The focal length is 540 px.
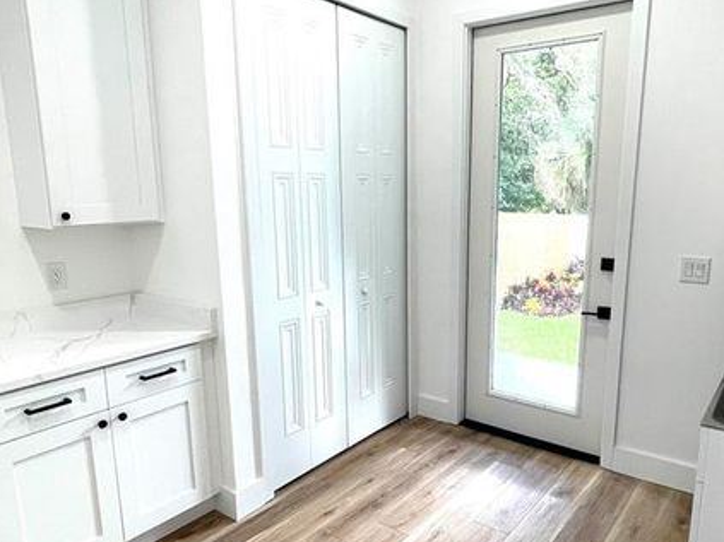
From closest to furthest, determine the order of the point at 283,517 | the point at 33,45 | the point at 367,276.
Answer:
the point at 33,45
the point at 283,517
the point at 367,276

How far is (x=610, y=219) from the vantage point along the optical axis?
8.24 feet

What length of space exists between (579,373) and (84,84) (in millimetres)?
2534

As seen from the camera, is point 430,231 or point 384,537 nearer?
point 384,537

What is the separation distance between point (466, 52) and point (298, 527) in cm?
242

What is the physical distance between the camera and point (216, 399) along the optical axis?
7.56 ft

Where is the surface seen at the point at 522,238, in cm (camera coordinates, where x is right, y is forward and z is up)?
(87, 282, 17)

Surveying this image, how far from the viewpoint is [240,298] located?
2286mm

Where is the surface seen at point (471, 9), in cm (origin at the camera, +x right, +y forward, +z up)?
(57, 277, 133)

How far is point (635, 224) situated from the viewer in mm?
2378

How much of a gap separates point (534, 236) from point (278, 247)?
132 cm

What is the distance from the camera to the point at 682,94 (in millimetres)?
2208

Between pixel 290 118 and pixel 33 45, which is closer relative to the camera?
pixel 33 45

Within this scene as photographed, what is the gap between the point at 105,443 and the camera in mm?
1988

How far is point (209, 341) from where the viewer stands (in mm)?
2253

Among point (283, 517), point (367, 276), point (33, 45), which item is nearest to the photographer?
point (33, 45)

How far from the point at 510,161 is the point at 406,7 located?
1.01 m

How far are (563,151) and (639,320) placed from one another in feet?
2.94

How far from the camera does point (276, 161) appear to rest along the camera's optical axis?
92.6 inches

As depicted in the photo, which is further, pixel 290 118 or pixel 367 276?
pixel 367 276

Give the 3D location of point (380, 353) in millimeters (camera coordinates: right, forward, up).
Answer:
(125, 3040, -469)

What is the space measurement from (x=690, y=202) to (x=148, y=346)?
2.27m

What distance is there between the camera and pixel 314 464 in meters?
2.69
